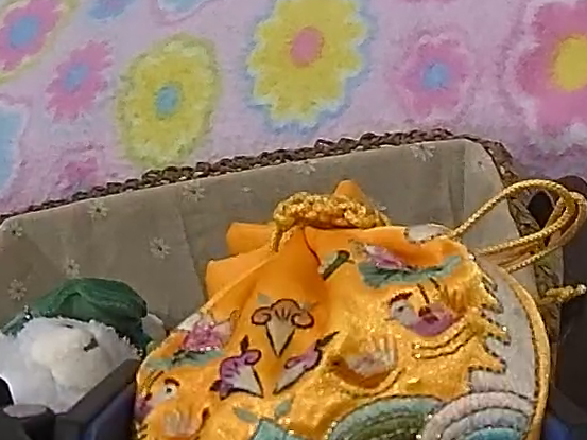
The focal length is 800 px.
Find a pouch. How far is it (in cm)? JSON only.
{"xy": [339, 407], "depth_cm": 10.3}
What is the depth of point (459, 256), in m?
0.12
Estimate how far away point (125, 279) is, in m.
0.35
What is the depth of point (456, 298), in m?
0.12
